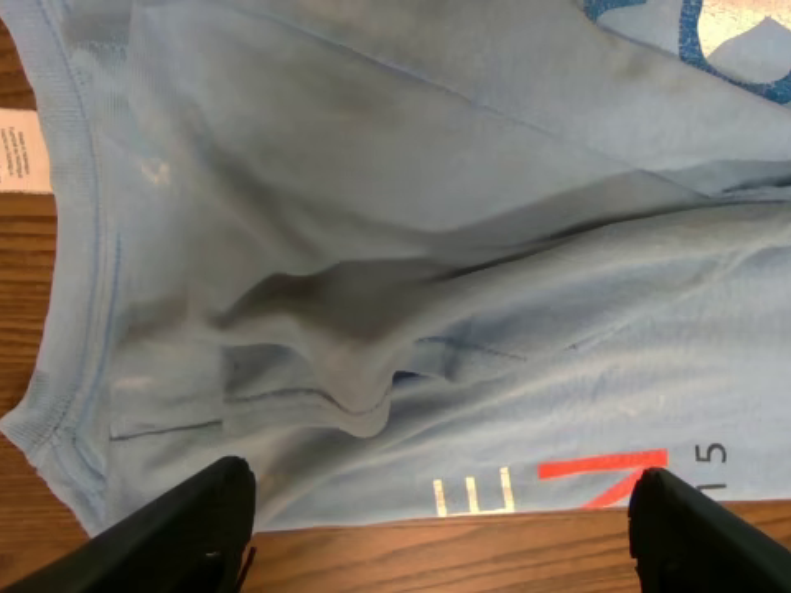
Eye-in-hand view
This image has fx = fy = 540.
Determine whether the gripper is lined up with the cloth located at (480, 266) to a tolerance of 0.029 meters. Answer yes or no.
Yes.
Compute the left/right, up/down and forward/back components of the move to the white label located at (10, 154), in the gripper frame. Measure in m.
0.142 meters to the left; 0.038 meters up; 0.105 meters forward.
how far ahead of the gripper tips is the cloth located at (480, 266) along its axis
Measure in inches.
Approximately 4.1 inches.
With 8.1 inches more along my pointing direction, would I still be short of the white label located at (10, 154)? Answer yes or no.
No.
